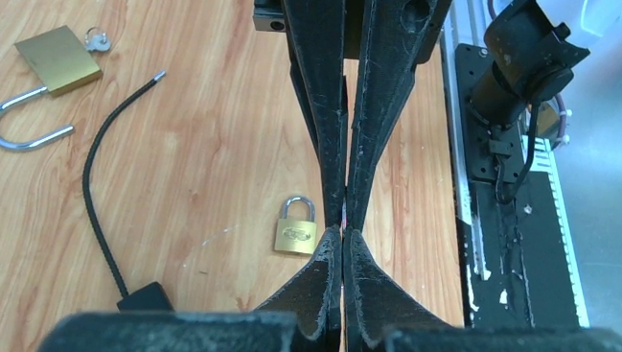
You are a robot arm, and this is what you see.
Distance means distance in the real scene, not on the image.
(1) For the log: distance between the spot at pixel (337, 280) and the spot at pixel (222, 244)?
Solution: Roughly 296 mm
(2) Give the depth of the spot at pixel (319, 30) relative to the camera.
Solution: Roughly 120 mm
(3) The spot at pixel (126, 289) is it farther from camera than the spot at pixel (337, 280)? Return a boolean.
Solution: True
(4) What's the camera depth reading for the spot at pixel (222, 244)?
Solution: Roughly 378 mm
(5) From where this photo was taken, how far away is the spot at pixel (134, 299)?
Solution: Roughly 329 mm
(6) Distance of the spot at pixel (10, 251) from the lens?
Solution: Roughly 352 mm
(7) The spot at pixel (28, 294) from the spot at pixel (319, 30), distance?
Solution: Roughly 340 mm
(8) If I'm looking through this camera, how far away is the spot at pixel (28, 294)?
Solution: Roughly 339 mm
